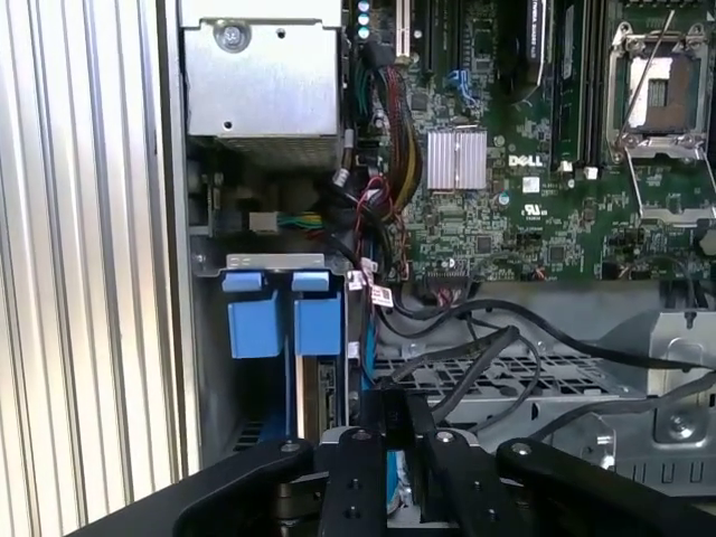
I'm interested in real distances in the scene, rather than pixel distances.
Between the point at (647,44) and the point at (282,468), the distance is 394 mm.
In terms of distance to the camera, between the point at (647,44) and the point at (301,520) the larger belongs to the point at (647,44).
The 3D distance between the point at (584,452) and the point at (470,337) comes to 135 mm.
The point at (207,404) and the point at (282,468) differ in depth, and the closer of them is the point at (282,468).
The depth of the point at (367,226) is 289 mm.
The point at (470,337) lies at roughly 360 mm from the camera.
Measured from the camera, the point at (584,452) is 236 mm away.
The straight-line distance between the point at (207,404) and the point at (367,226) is 143 mm.
